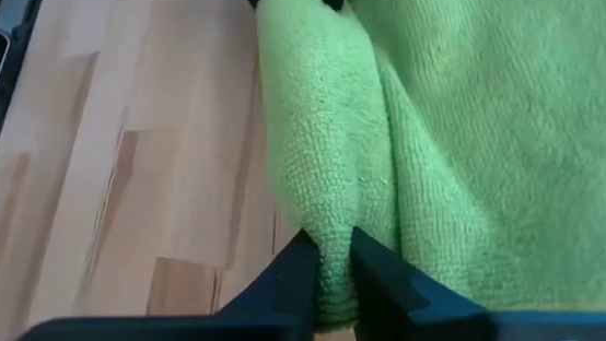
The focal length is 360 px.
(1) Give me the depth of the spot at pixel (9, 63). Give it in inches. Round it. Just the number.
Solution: 11
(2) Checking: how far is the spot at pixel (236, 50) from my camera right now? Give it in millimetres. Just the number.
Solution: 180
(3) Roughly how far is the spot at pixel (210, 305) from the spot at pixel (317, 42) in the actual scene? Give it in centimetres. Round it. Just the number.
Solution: 11
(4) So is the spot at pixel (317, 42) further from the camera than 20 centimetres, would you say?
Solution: no
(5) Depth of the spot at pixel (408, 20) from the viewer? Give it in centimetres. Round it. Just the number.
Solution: 13
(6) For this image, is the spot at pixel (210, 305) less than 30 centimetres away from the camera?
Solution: yes
